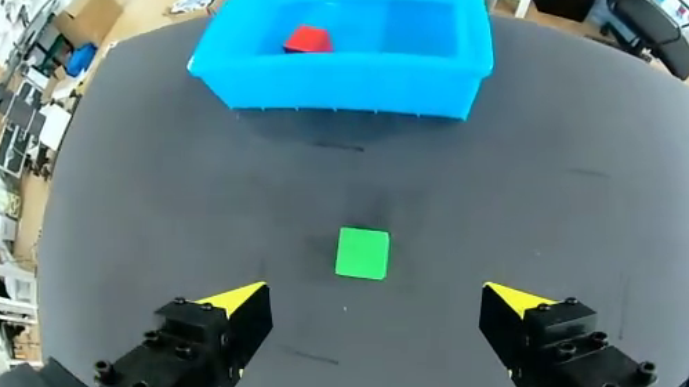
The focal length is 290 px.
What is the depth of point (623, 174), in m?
0.201
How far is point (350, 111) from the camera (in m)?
0.230
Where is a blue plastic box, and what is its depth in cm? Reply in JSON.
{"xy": [402, 14], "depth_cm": 26.2}
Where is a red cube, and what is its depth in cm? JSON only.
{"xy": [308, 39], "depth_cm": 22.1}
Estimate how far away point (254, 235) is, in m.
0.203
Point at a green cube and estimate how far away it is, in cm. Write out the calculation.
Pixel: (363, 249)
Edges: (337, 251), (388, 256)
Apparent size = √((388 − 337)² + (256 − 251)²) = 51 px
Physical size ≈ 3.0 cm
Depth = focal length × physical size ÷ apparent size = 290 × 3.0 ÷ 51 = 17.1 cm
